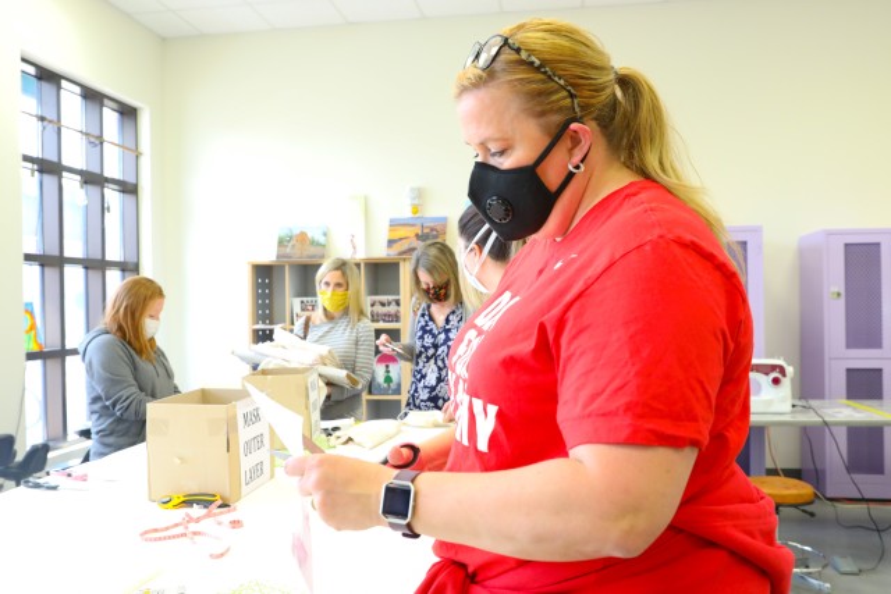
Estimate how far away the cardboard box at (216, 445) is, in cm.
167.0
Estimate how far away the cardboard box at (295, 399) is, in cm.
196.2
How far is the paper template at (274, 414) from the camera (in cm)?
92.1
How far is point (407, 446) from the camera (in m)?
1.068
